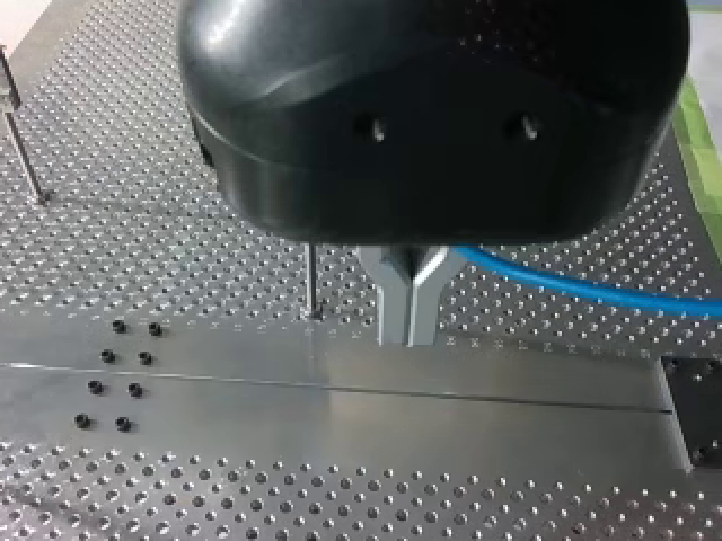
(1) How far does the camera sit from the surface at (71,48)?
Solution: 87.3 centimetres
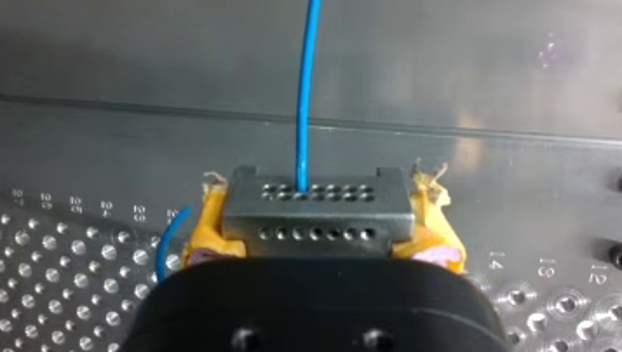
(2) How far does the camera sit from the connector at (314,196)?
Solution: 12.4 centimetres
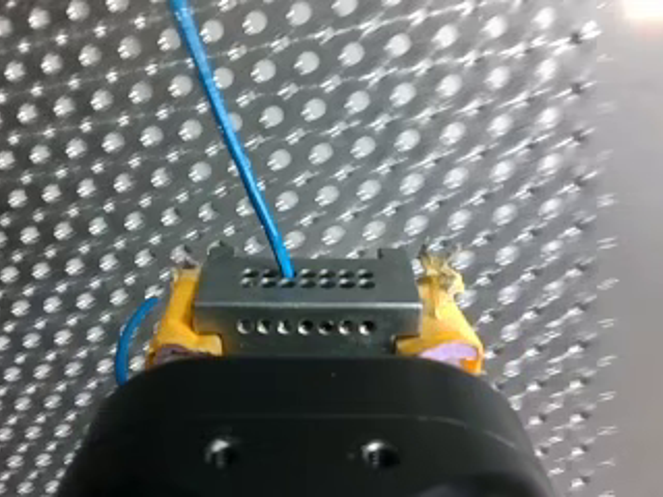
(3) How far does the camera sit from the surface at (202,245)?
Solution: 33.2 centimetres
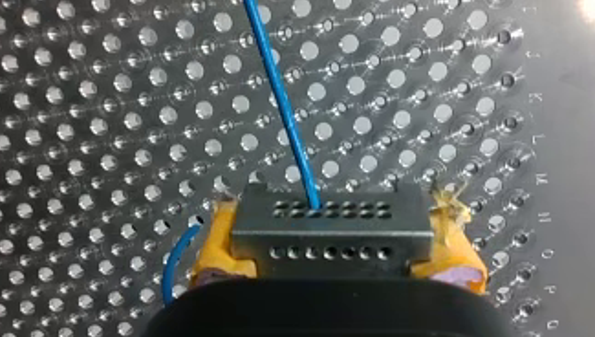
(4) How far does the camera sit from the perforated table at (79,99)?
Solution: 32.5 centimetres
